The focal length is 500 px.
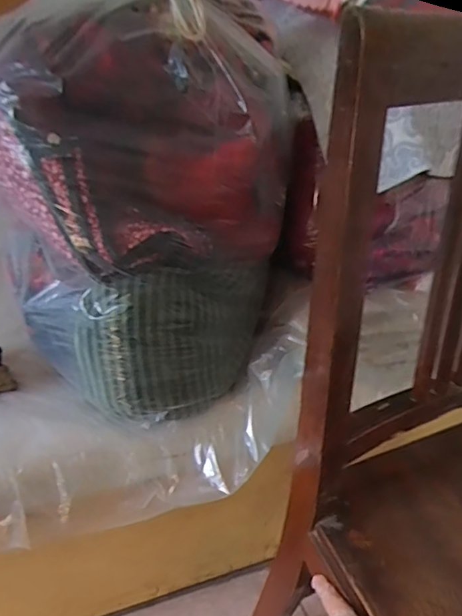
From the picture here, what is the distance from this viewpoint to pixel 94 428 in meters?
0.64

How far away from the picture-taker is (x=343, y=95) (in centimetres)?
34.4

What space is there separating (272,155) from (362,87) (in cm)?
29.8

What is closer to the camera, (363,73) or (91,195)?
(363,73)

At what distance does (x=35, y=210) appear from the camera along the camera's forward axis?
1.807 ft

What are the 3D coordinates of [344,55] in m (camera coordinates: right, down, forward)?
(0.074, -0.165, 0.338)

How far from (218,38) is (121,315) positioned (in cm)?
33.7

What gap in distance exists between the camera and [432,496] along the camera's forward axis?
0.55 metres

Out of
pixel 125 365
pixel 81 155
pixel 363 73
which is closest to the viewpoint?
pixel 363 73

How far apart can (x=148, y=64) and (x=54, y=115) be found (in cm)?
11.4

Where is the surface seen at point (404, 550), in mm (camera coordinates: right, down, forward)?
(172, 241, 492)

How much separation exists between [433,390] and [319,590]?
0.787 feet

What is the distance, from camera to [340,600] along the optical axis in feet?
1.51

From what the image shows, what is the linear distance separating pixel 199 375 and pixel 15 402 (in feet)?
0.83

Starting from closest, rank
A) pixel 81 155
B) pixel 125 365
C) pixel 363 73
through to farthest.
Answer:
1. pixel 363 73
2. pixel 81 155
3. pixel 125 365

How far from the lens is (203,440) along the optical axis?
65.0 centimetres

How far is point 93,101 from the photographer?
539mm

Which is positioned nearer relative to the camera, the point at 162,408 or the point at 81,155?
the point at 81,155

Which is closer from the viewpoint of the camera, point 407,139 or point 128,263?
point 128,263

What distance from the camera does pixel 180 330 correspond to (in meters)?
0.61

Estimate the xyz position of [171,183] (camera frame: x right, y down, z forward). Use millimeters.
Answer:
(-69, -145, 596)

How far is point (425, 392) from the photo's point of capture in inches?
21.19

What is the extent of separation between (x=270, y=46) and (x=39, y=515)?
638mm
